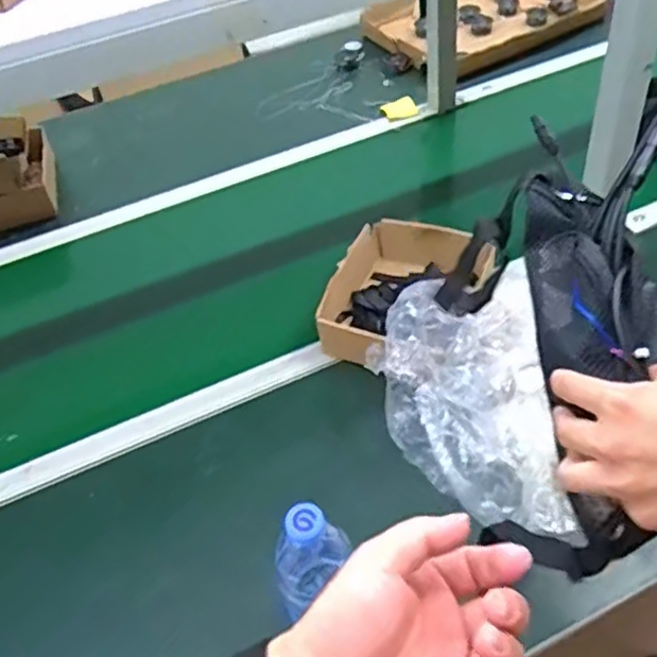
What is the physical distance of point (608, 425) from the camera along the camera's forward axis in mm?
417

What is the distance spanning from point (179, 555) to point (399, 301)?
15.34 inches

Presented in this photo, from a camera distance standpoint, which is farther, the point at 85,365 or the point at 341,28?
the point at 341,28

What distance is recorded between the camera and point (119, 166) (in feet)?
4.458

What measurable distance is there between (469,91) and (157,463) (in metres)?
0.929

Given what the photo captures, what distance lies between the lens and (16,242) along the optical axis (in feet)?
3.774

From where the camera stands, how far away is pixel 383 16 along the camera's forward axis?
1.536m

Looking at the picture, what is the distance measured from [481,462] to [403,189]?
796mm

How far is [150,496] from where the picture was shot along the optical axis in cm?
85.8

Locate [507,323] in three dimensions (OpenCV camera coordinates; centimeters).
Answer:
(21.3, -0.7, 83.2)

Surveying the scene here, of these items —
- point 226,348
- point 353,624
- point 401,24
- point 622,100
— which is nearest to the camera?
point 353,624

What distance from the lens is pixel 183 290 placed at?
105.6 centimetres

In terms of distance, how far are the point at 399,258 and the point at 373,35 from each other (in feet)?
2.556

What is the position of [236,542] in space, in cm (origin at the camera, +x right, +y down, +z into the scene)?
(-10.8, 24.9, 85.1)

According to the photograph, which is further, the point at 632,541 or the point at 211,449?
the point at 211,449

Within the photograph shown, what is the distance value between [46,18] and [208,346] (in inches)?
22.35

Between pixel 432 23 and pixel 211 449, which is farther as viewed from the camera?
pixel 432 23

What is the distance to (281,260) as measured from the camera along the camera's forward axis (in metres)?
1.108

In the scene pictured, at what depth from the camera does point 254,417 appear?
0.894m

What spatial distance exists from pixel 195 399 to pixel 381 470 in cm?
25.2

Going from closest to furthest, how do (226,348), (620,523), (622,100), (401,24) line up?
(620,523) → (622,100) → (226,348) → (401,24)

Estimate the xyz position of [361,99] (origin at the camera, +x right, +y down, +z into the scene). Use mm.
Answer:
(68, -475, 1411)

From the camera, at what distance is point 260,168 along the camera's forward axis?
1.221 meters
